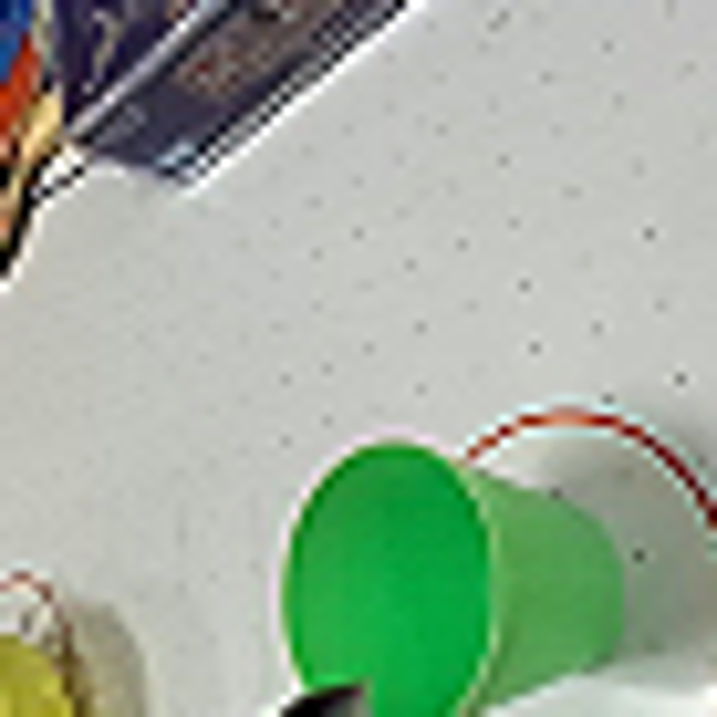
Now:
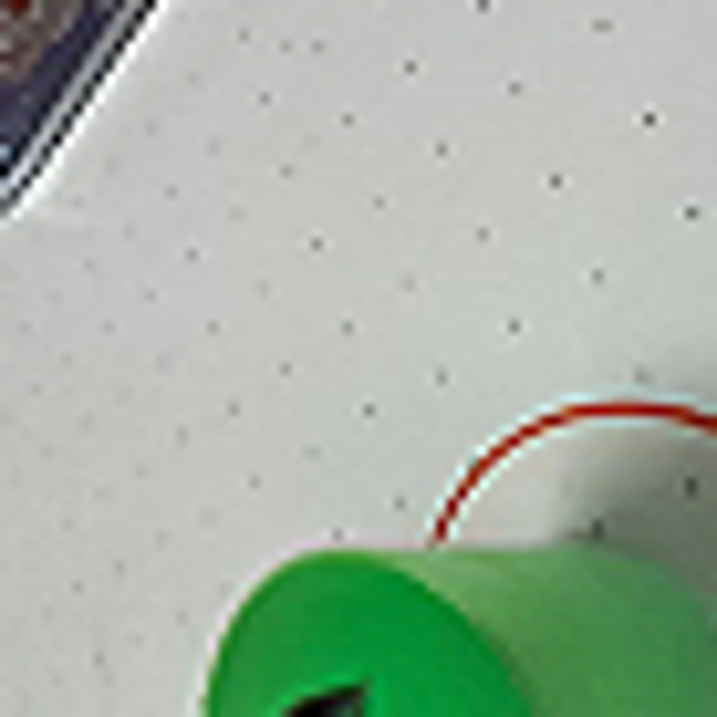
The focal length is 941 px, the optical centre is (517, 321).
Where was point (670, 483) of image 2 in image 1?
[610, 471]
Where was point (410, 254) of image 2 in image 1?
[475, 287]
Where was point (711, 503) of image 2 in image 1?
[634, 489]
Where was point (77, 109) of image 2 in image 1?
[255, 128]
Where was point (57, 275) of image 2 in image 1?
[210, 244]
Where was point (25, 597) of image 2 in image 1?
[130, 477]
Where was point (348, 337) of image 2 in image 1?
[419, 334]
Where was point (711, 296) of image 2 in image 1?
[663, 357]
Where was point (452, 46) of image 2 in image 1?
[535, 154]
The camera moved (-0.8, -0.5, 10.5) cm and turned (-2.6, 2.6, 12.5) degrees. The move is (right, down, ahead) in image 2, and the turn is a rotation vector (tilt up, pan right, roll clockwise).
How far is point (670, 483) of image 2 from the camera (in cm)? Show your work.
Match in image 1: (610, 471)
Lens distortion: small
Corrected for the turn = (610, 471) rotated by (2.6, -2.6, -12.5) degrees = (592, 409)
Parallax in x = 592 - 670 = -78 px
Pixels from centre = 592 - 517 = 75 px
Depth = (focal length * move right - pixels from centre * move ahead) / parallax = (941 * (-0.8) - 75 * 10.5) / (-78) = (-752.8 - 787.5) / (-78) = -1540.3 / (-78) = 19.7 cm
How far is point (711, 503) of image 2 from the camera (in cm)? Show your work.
Match in image 1: (634, 489)
Lens distortion: small
Corrected for the turn = (634, 489) rotated by (2.6, -2.6, -12.5) degrees = (619, 421)
Parallax in x = 619 - 711 = -92 px
Pixels from centre = 619 - 517 = 102 px
Depth = (focal length * move right - pixels from centre * move ahead) / parallax = (941 * (-0.8) - 102 * 10.5) / (-92) = (-752.8 - 1071) / (-92) = -1823.8 / (-92) = 19.8 cm
